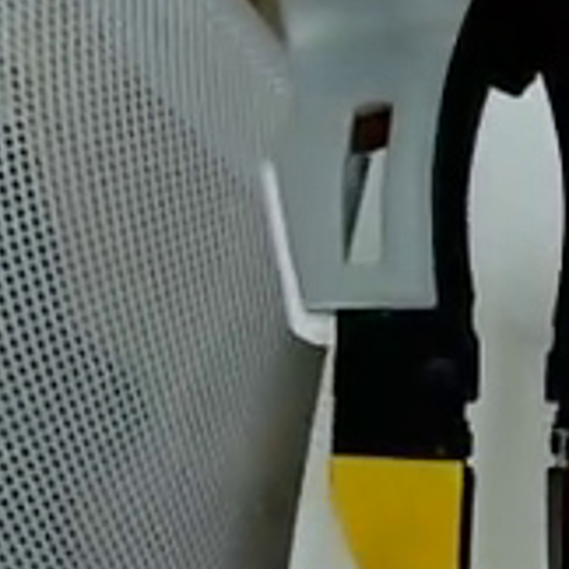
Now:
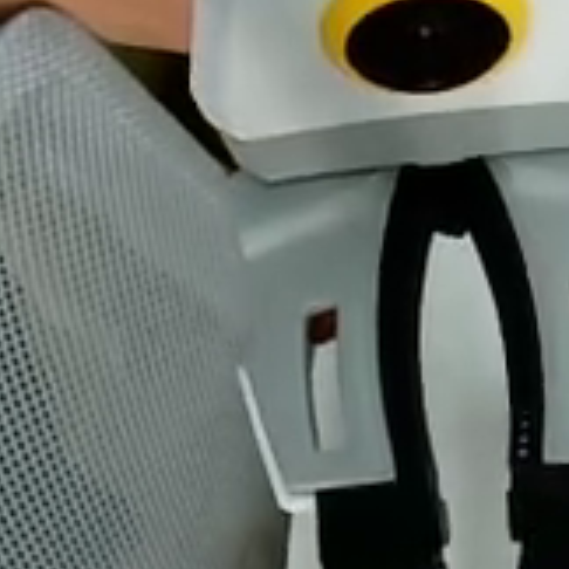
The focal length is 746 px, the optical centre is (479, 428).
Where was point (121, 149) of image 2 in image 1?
out of view
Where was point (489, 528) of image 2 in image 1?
[536, 436]
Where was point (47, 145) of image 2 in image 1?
out of view
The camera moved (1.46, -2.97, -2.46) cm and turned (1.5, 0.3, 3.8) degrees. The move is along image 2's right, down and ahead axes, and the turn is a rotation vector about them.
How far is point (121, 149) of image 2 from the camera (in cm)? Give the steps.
In image 1: out of view, so can't triangulate
Estimated depth: about 22.3 cm
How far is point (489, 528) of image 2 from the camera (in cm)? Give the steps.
In image 1: (536, 436)
Lens distortion: small
With the camera's turn undone = (536, 436) rotated by (-1.5, -0.3, -3.8) degrees = (533, 452)
Parallax in y = 452 - 528 = -76 px
Pixels from centre = 452 - 428 = 24 px
Depth = (focal length * move down - pixels from centre * move ahead) / parallax = (746 * (-2.97) - 24 * (-2.46)) / (-76) = (-2215.62 - (-59.04)) / (-76) = -2156.58 / (-76) = 28.4 cm
